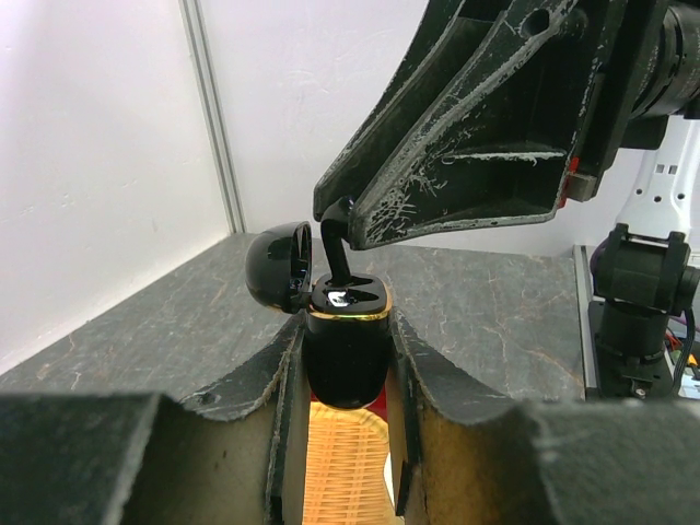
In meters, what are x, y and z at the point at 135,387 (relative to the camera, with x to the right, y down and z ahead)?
(-0.270, 0.151, 0.518)

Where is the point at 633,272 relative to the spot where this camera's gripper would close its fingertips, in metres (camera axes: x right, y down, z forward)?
(0.275, -0.010, 0.269)

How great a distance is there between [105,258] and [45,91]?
26.9cm

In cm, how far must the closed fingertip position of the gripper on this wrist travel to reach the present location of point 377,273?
59.0

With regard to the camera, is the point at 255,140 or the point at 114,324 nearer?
the point at 114,324

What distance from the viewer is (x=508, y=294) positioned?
0.64 meters

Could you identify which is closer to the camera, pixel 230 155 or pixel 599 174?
pixel 599 174

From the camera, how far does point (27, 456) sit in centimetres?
3.0

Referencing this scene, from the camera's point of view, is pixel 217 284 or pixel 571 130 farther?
pixel 217 284

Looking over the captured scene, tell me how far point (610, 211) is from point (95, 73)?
88.1 centimetres

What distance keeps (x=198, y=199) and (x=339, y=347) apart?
0.89 m

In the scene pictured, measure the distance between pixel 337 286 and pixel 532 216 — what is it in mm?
78

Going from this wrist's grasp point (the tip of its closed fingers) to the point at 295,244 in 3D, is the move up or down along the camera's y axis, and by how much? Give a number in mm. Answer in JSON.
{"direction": "up", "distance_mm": 24}

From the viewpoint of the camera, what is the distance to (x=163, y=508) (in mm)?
35

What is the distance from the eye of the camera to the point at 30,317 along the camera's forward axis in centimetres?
62.6

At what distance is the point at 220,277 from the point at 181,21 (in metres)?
0.51

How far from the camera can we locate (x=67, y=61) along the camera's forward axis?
0.64 meters

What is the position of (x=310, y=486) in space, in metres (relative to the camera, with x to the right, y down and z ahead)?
(-0.039, 0.189, 0.363)

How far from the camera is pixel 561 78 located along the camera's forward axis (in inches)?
5.48

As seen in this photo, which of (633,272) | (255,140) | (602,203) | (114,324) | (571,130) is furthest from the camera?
(255,140)

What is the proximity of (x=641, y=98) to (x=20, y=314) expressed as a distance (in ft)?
2.50

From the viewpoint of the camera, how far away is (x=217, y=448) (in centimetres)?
4.6

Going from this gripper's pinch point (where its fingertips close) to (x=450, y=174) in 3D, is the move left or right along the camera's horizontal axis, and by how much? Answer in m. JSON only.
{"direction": "right", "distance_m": 0.032}

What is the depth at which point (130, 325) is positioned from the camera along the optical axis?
652mm

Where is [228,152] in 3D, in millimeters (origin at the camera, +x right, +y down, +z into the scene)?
(-285, -248, 950)

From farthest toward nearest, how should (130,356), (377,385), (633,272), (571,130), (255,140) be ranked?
(255,140) > (130,356) > (633,272) > (571,130) > (377,385)

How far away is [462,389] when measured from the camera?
0.267ft
